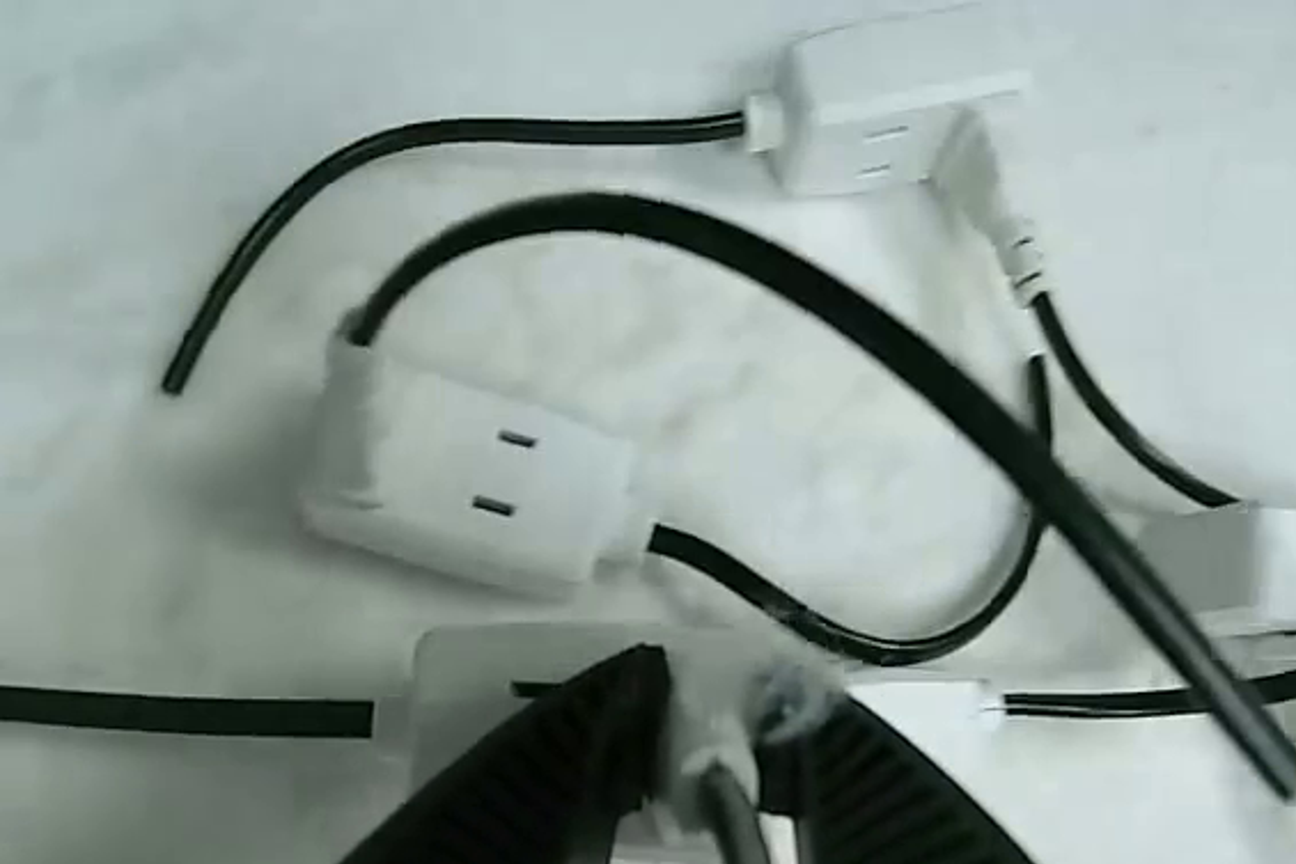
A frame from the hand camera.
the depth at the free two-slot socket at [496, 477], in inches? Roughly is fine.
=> 7 inches
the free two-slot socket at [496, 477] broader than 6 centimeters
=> No
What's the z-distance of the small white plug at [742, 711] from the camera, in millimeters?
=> 124 millimeters
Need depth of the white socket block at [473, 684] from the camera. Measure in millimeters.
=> 145 millimeters
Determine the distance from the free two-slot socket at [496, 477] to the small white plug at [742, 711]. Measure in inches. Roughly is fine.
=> 3 inches
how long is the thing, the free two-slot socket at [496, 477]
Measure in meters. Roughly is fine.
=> 0.05 meters
